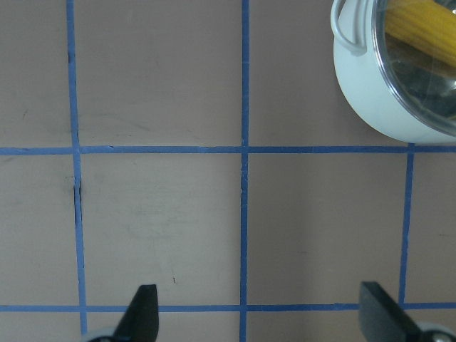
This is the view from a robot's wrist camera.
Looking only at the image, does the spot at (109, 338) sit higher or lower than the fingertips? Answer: Lower
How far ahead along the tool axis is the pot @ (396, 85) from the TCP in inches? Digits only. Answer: 7.3
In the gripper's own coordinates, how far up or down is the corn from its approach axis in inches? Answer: up: 7.9
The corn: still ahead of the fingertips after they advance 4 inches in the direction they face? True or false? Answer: True
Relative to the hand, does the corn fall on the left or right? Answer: right
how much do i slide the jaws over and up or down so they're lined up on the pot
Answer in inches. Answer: right: 6.1 / up: 5.0
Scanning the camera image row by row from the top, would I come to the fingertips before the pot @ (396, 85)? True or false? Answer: False
